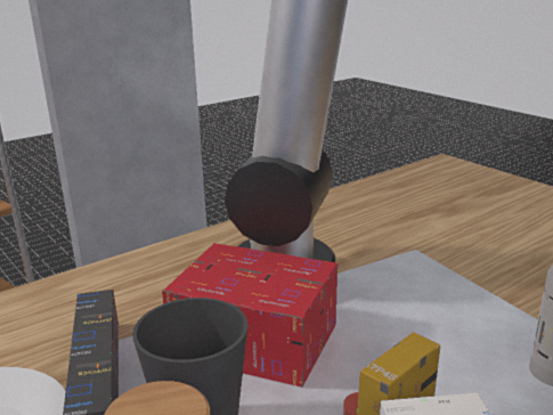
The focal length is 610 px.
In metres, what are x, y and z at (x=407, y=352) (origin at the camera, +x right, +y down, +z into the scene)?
(0.102, 0.113, 0.470)

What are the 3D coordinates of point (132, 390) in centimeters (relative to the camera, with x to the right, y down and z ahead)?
(-9.8, 12.5, 41.7)

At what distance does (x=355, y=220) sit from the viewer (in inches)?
35.87

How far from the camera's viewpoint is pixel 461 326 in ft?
2.135

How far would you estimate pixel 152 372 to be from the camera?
0.449 meters

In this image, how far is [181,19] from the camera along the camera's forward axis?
2.390m

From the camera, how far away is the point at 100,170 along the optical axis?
236.6 centimetres

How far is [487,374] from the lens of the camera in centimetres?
57.6

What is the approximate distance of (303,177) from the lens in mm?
645

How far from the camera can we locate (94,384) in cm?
50.5

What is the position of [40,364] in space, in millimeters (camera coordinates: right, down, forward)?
(-233, 155, 604)

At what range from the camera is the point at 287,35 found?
0.600 meters
